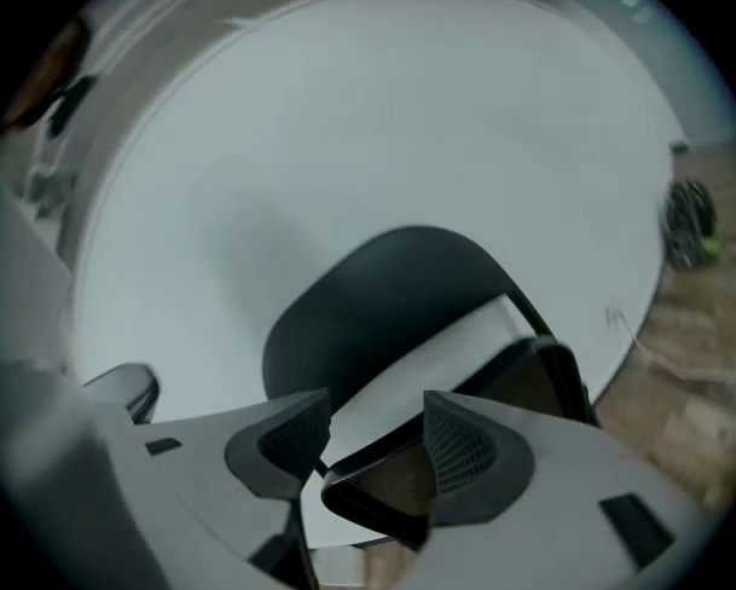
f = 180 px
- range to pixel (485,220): 11.0in
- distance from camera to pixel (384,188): 11.1in
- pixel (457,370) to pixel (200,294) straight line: 21.3in
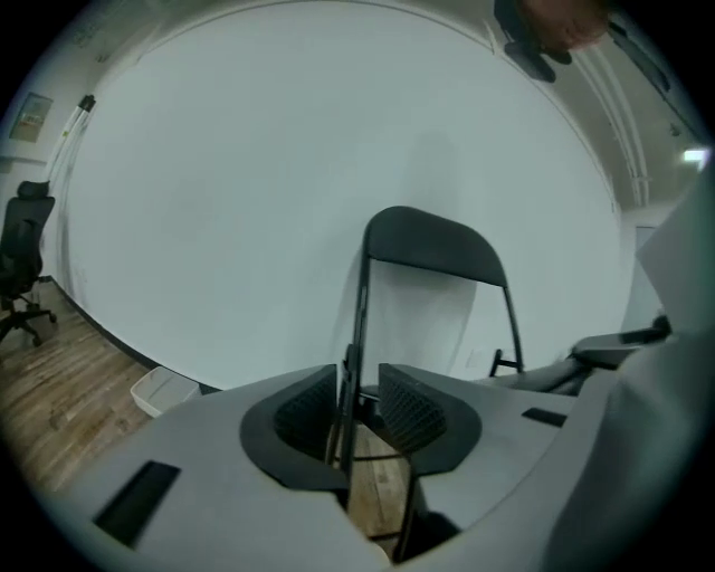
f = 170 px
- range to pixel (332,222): 16.4in
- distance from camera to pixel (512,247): 19.8in
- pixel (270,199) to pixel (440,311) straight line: 23.6in
